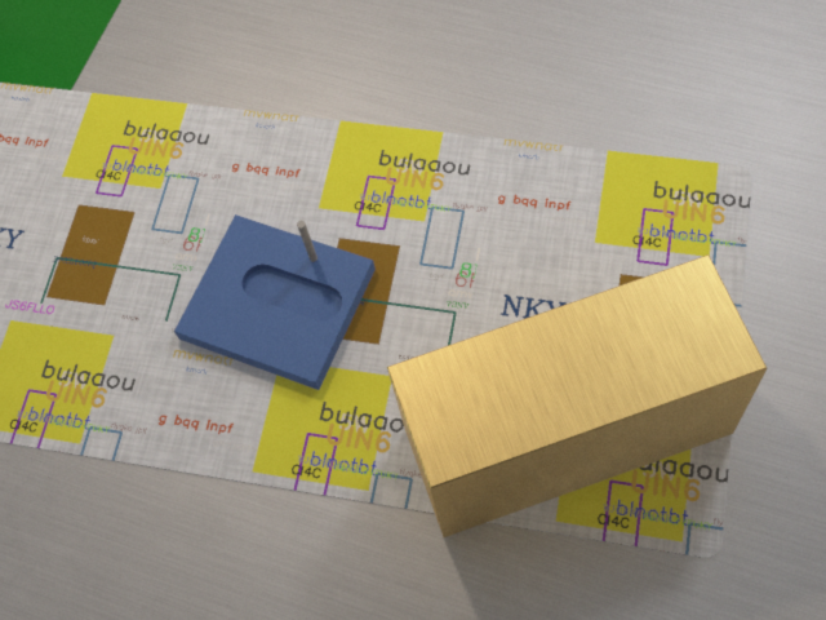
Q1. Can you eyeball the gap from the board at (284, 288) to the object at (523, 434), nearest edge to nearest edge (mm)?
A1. 66

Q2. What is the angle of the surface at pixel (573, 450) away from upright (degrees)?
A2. 0

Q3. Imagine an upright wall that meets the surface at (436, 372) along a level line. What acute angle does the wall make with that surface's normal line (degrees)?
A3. 0

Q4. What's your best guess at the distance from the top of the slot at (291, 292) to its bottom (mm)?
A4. 7

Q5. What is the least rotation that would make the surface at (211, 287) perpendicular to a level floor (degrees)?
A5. 90

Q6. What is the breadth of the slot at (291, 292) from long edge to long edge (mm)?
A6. 27

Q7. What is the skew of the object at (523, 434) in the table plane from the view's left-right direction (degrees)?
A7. 19

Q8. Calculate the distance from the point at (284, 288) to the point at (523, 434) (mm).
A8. 243

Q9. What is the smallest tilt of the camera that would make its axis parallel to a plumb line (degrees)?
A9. 25

